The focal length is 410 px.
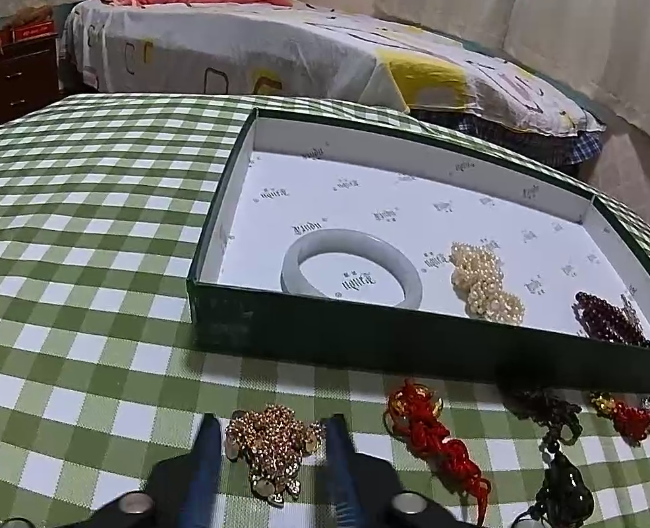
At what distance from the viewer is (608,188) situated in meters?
1.45

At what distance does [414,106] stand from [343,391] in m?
0.55

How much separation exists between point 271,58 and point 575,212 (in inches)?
21.64

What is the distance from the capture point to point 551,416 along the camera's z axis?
0.16 meters

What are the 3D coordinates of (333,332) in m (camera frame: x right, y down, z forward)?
(0.003, 0.025, 0.147)

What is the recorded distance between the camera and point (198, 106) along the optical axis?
374 mm

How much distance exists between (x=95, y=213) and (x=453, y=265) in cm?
21.6

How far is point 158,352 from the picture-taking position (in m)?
0.15

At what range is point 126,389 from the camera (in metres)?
0.13

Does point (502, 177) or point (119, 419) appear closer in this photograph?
point (119, 419)

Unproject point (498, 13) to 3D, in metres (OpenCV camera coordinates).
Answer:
(0.820, -1.174, 1.489)

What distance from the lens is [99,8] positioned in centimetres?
137.1

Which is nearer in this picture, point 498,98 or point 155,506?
point 155,506

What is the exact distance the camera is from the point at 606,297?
259 mm

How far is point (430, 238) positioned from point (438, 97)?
462 mm

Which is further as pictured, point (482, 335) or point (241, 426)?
point (482, 335)

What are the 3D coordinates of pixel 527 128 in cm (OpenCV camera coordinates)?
(51.2, -35.6, 89.9)

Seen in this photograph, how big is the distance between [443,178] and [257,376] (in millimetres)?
250

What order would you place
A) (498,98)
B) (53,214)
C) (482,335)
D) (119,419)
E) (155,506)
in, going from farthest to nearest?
(498,98), (53,214), (482,335), (119,419), (155,506)

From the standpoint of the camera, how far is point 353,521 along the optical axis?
0.229 feet

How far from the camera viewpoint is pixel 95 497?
0.319ft

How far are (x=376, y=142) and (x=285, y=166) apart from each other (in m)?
0.08

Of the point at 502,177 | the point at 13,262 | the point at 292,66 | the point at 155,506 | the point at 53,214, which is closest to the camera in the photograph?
the point at 155,506
